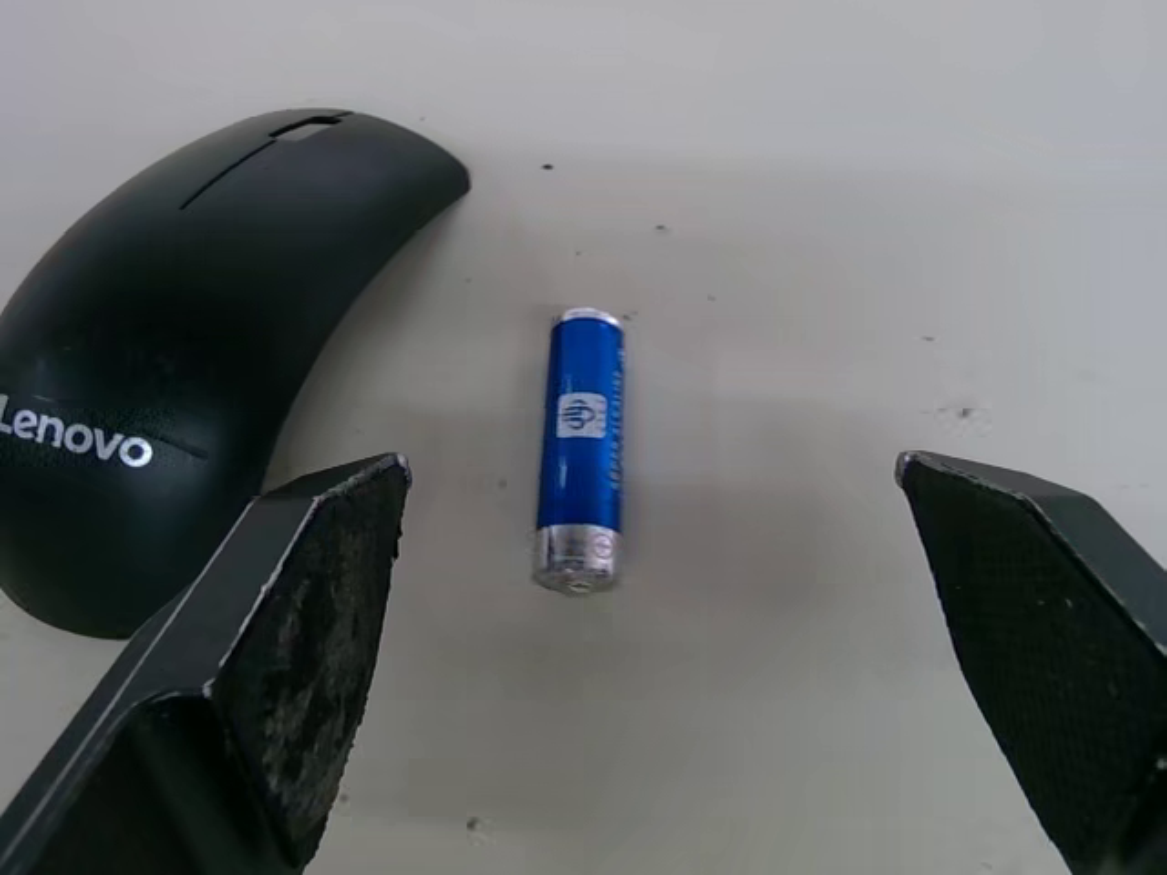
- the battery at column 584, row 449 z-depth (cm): 12
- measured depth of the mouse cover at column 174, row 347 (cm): 11
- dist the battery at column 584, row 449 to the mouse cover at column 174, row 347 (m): 0.07
